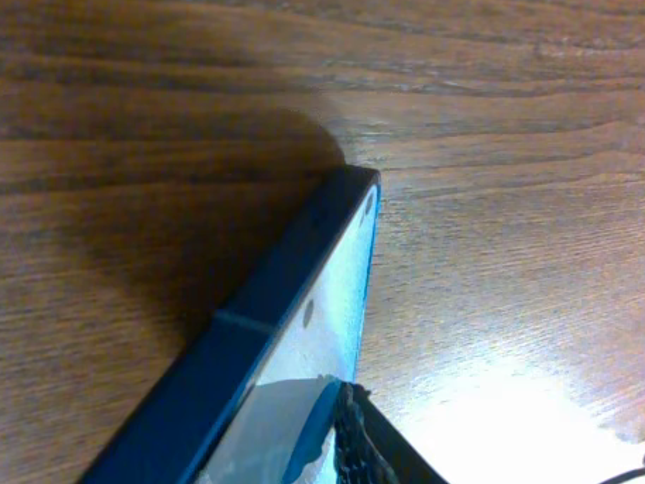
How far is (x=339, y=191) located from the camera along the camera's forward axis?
0.081 meters

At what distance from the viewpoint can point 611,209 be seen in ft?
0.501

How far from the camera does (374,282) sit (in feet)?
0.352

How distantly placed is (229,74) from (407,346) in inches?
3.57

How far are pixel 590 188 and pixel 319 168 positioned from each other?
9.5cm

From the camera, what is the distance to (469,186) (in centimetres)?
10.8

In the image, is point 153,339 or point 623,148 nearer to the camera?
point 153,339

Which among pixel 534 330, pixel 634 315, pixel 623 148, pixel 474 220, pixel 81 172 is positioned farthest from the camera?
pixel 634 315

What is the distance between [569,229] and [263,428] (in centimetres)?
11.8

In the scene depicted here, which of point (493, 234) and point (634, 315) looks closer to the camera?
point (493, 234)

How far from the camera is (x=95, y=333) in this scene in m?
0.074

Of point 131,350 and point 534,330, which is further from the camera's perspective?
point 534,330

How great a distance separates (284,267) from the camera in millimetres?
73

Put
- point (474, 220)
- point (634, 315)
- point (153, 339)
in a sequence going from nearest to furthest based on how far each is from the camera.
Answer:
point (153, 339)
point (474, 220)
point (634, 315)

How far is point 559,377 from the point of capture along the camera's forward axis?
0.683ft

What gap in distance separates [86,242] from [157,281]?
14mm

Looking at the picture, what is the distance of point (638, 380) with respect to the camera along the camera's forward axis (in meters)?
0.284

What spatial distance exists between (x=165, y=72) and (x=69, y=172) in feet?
0.062

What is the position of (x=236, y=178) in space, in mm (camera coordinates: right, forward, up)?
(-14, 74, 10)

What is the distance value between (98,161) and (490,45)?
74 millimetres

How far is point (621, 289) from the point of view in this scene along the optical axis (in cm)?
19.4

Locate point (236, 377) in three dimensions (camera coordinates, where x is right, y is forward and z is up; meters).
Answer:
(-0.011, 0.059, -0.018)

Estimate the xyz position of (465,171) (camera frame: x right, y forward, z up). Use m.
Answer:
(0.031, 0.105, 0.016)
